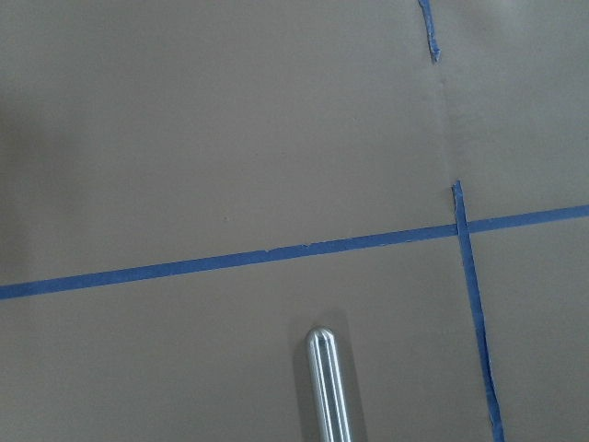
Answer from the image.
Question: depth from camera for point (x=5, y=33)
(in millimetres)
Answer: The camera is 333mm from point (x=5, y=33).

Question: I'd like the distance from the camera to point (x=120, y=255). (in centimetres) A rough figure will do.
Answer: 33cm.

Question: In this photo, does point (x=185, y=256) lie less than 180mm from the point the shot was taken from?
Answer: No.

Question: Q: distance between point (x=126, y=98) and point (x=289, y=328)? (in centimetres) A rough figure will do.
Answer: Close to 22cm.

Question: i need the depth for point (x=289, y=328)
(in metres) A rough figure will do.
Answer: About 0.34m from the camera.

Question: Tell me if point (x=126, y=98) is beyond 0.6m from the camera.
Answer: No.

